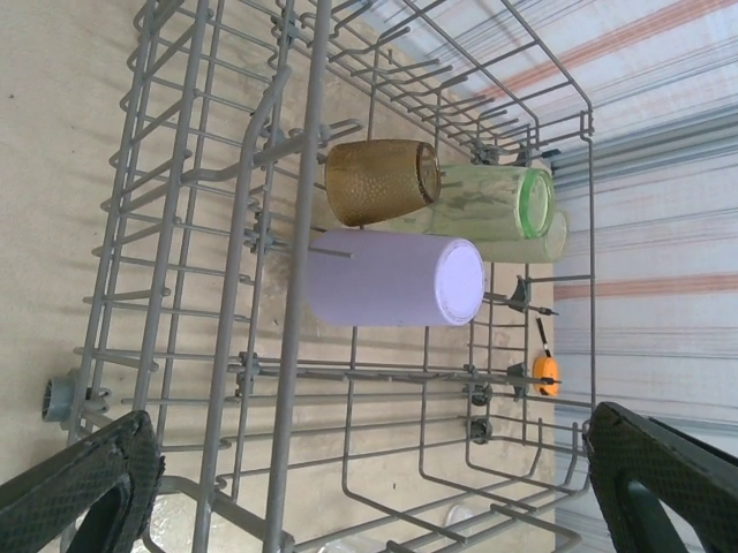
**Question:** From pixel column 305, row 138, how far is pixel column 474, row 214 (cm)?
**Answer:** about 28.3 centimeters

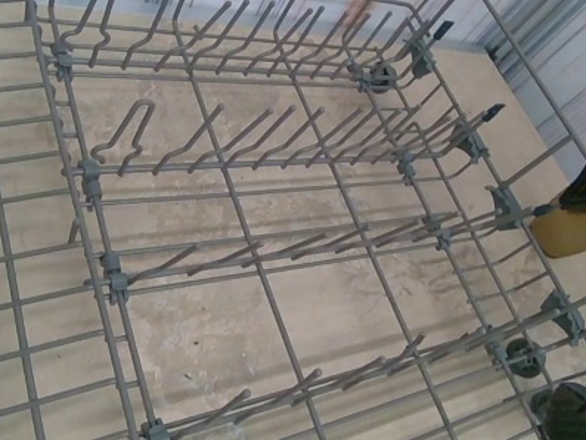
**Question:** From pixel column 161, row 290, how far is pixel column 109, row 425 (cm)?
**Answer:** about 9.4 centimeters

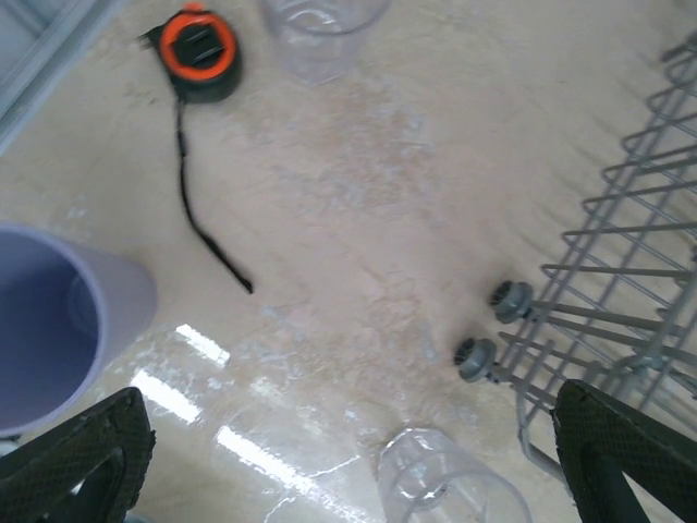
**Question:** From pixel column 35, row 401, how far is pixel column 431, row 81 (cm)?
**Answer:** about 32.8 centimeters

